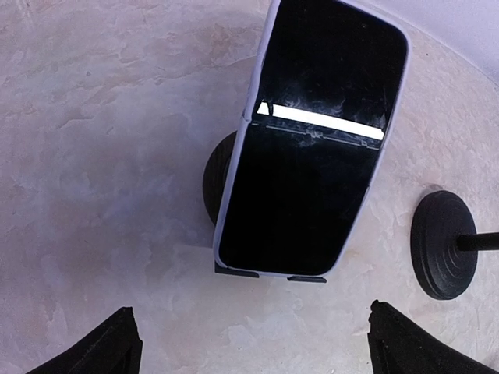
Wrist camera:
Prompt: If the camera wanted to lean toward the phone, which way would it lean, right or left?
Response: right

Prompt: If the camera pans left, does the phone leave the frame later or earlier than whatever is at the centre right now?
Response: earlier

